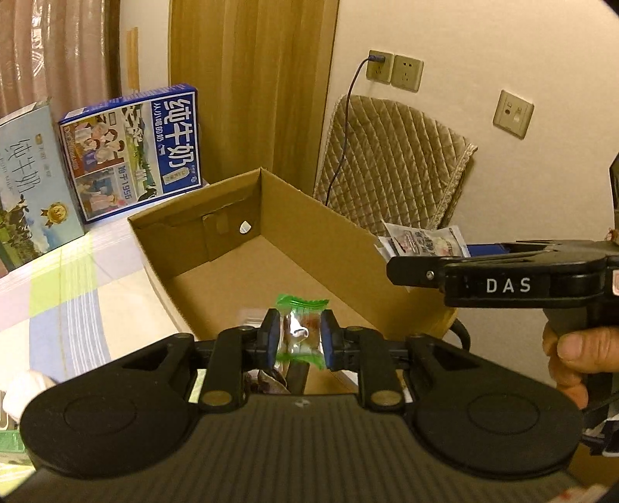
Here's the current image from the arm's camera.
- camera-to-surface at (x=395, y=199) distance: 719 millimetres
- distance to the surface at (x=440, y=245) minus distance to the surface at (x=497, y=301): 104 millimetres
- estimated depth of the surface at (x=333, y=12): 647 millimetres
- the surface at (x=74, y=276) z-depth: 376 millimetres
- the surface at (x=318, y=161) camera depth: 984 millimetres
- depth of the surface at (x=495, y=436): 39 millimetres
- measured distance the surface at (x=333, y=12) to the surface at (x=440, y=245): 815 millimetres
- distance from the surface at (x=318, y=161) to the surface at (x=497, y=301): 939 millimetres
